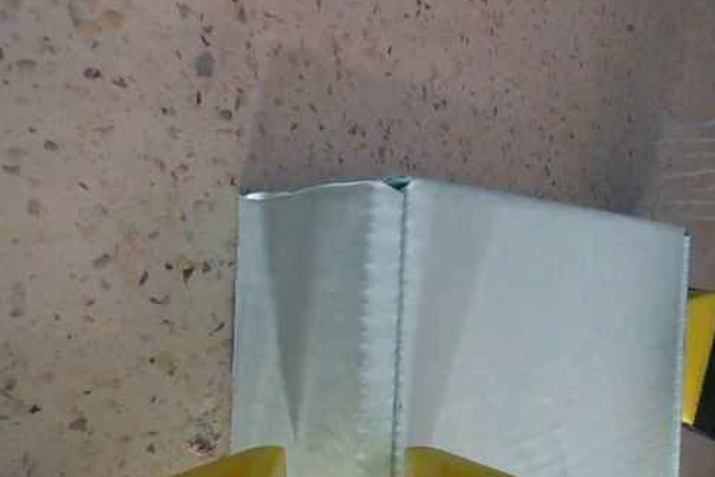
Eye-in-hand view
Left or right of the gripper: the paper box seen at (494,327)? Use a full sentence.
The paper box seen at (494,327) is positioned to the gripper's right.

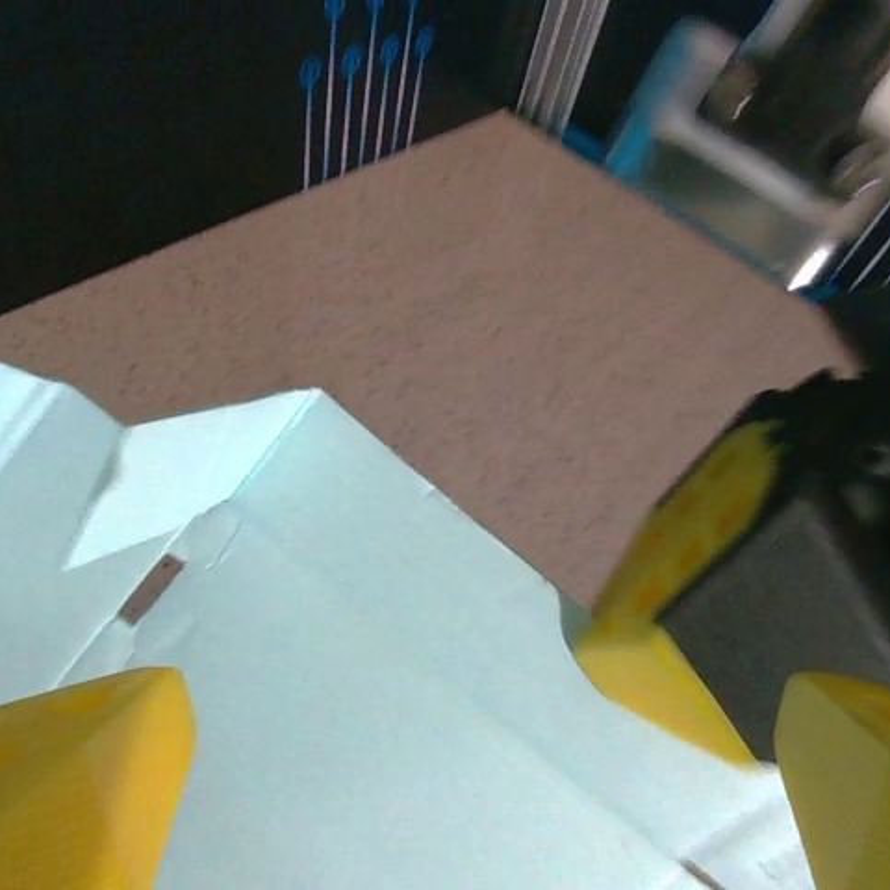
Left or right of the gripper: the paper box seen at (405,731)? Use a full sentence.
The paper box seen at (405,731) is positioned to the gripper's left.

